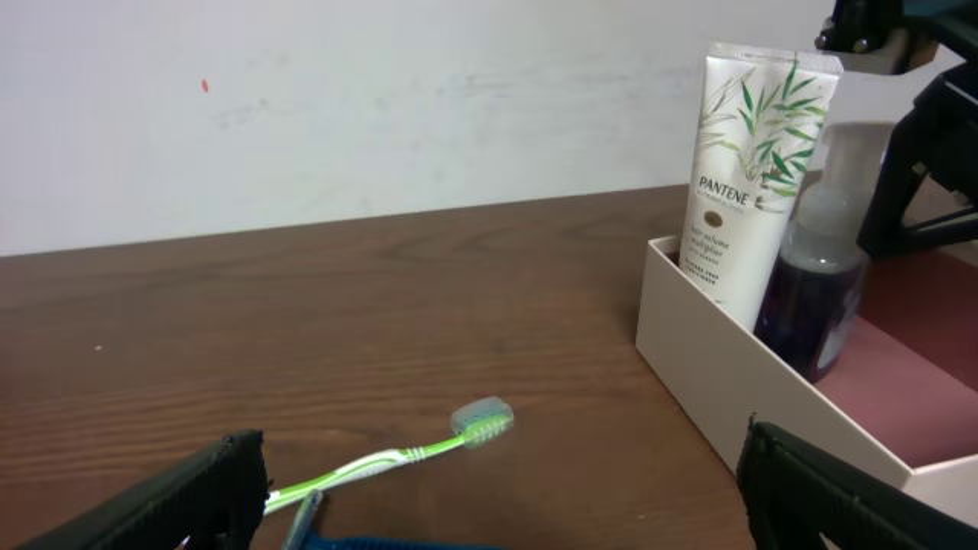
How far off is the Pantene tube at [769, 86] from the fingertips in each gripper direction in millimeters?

right by 134 mm, up by 50 mm, forward by 185 mm

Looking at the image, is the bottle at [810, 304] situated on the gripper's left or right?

right

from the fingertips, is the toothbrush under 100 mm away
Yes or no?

no

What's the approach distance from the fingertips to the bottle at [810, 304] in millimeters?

191 mm

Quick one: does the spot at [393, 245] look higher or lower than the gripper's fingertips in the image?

higher

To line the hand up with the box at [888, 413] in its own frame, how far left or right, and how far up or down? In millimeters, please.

right by 252 mm, down by 144 mm

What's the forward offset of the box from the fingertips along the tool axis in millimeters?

173 mm

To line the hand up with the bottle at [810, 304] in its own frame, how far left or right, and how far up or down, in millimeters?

right by 193 mm, down by 75 mm

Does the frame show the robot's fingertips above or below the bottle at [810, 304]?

below

